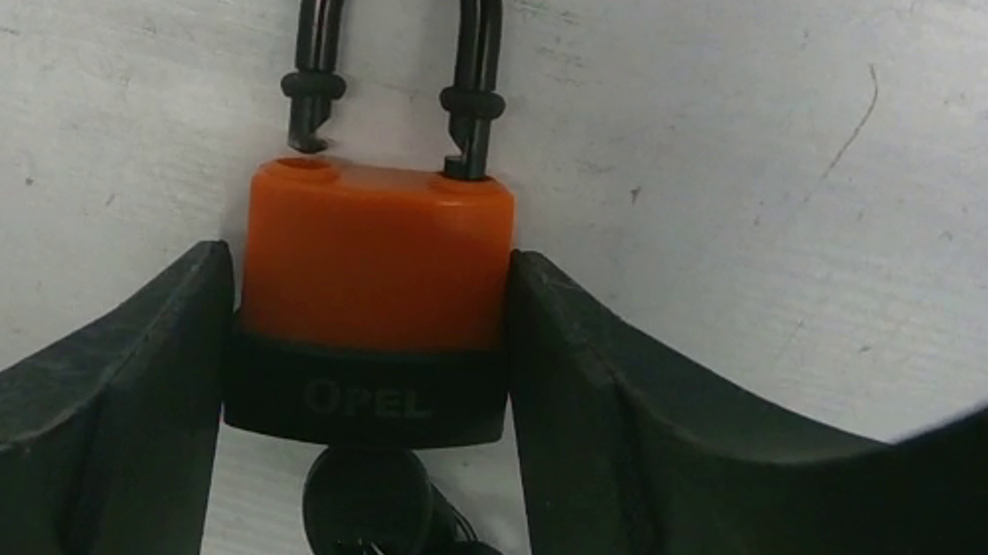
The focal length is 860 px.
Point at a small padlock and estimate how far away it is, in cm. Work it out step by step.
Location: (364, 352)
Edge pixels: (259, 170), (495, 180)
Size in the image = sqrt((495 - 259)**2 + (180 - 170)**2) = 236 px
Actual size ~ 3.8 cm
Distance from the camera = focal length * actual size / size in the image = 860 * 3.8 / 236 = 13.8 cm
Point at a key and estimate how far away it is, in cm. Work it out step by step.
Location: (370, 496)
Edge pixels: (302, 506), (434, 514)
Size in the image = sqrt((434 - 302)**2 + (514 - 506)**2) = 132 px
Actual size ~ 2.2 cm
Distance from the camera = focal length * actual size / size in the image = 860 * 2.2 / 132 = 14.3 cm
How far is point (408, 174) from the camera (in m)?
0.143
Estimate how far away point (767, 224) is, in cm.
14.8
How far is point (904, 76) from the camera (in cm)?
14.1
